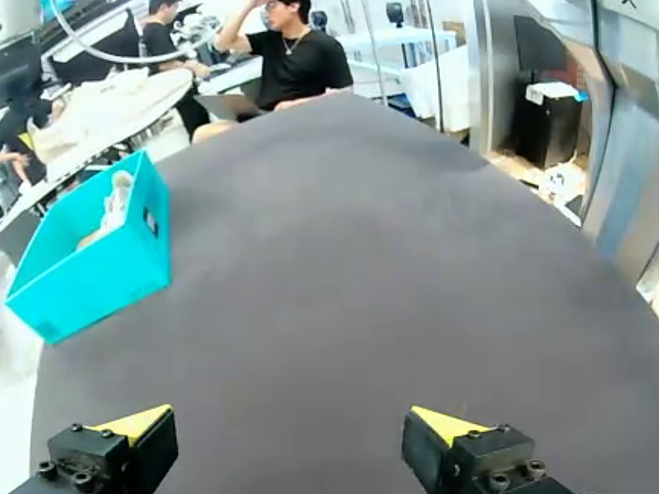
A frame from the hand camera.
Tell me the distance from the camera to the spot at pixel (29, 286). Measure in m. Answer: Around 0.346 m.
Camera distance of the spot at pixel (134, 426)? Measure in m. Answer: 0.074 m, roughly.
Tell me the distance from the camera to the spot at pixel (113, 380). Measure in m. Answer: 0.356 m, roughly.
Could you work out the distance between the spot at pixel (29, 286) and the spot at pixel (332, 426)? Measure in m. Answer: About 0.504 m apart.
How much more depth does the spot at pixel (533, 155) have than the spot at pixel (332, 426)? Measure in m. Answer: Looks like 1.580 m.
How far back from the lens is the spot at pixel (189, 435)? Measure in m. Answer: Maybe 0.291 m.
